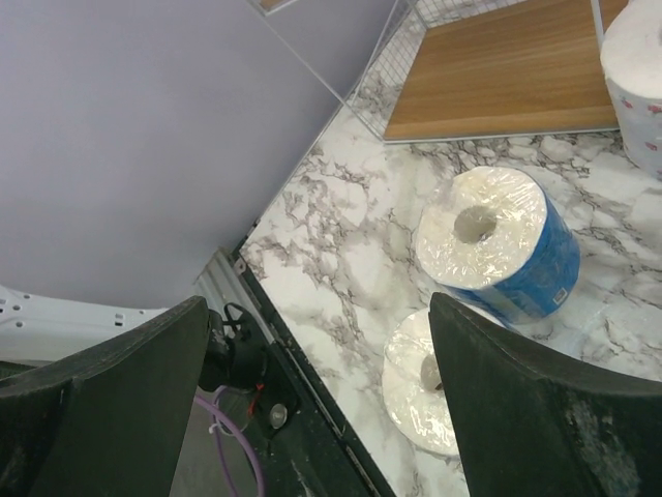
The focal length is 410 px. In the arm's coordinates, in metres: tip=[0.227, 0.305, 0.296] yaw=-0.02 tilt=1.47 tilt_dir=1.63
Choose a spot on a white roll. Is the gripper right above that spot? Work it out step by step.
White roll: pixel (417, 406)
Going straight down, the gripper lands at: (543, 416)
Error right in the picture ≈ -0.059 m
Error up in the picture ≈ 0.001 m
Picture right, in the arm's axes = (cos(yaw), sin(yaw)) = (cos(-0.02), sin(-0.02)) = (1.000, -0.020)
Picture up, in the arm's axes = (-sin(yaw), cos(yaw)) = (0.020, 1.000)
Move = error right × picture right + error up × picture up = -0.059 × (1.000, -0.020) + 0.001 × (0.020, 1.000) = (-0.059, 0.002) m
New position = tip + move = (0.227, 0.305) + (-0.059, 0.002) = (0.168, 0.307) m
Length of the move = √((-0.059)² + 0.002²) = 0.059 m
Lined up (within 0.02 m)? 0.059 ≥ 0.02, so no
